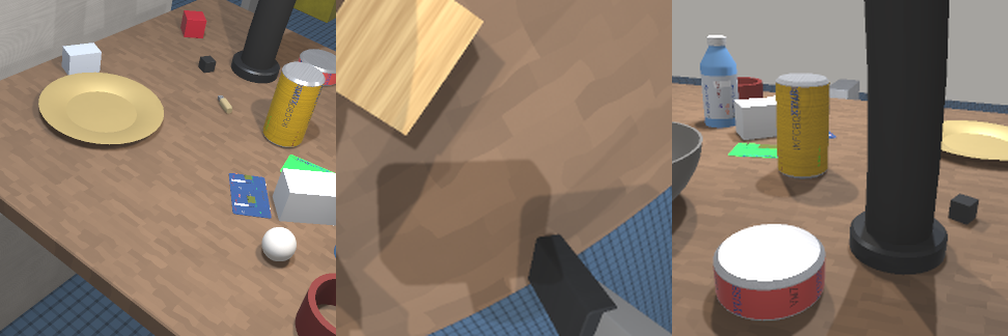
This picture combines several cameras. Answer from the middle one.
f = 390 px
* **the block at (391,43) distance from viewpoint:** 8.0 cm.
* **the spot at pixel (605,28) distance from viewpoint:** 11.8 cm.
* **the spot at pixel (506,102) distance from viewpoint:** 11.6 cm.
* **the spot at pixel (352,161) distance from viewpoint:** 10.8 cm.
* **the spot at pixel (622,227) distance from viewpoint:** 140.1 cm.
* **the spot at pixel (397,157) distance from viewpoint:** 11.2 cm.
